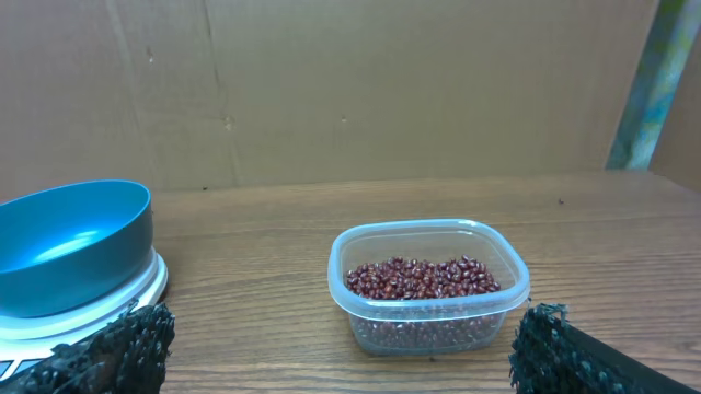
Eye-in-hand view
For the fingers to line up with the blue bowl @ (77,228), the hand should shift 12.1 in to the left.
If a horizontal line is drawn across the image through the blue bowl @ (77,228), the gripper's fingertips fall below it.
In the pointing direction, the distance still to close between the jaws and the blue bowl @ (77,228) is 10.7 in.
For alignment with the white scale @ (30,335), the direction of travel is left.
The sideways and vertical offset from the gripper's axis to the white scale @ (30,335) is 10.4 in to the left and 6.2 in down.
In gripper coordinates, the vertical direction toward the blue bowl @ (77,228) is down.
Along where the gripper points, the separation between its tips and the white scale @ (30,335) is 5.7 in.
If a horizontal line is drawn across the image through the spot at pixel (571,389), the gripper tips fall above it.
